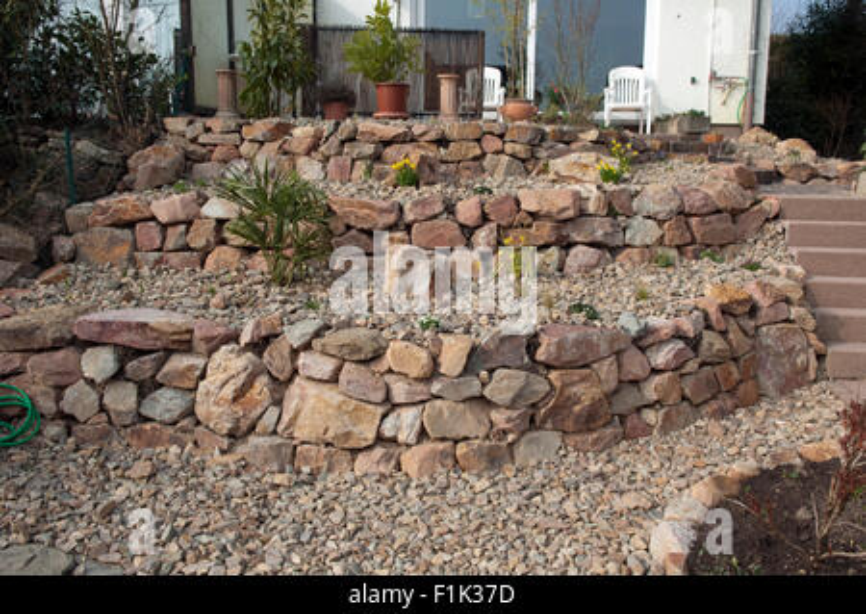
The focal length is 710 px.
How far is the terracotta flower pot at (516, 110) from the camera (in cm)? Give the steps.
Edges: (499, 110), (537, 109)
Real size: about 32.6 cm
Size in pixels = sqrt((537 - 499)^2 + (110 - 109)^2) = 38 px
Depth = focal length * real size / size in pixels = 710 * 32.6 / 38 = 609.1 cm
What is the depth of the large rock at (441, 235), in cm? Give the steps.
Edges: (410, 237), (463, 232)
Real size: about 33.6 cm
Size in pixels = sqrt((463 - 410)^2 + (237 - 232)^2) = 53 px
Depth = focal length * real size / size in pixels = 710 * 33.6 / 53 = 450.1 cm
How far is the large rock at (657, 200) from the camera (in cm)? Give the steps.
Edges: (633, 202), (682, 202)
Real size: about 32.9 cm
Size in pixels = 682 - 633 = 49 px
Depth = focal length * real size / size in pixels = 710 * 32.9 / 49 = 476.7 cm
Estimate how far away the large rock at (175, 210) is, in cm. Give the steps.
Edges: (151, 212), (200, 205)
Real size: about 32.2 cm
Size in pixels = sqrt((200 - 151)^2 + (212 - 205)^2) = 49 px
Depth = focal length * real size / size in pixels = 710 * 32.2 / 49 = 466.6 cm
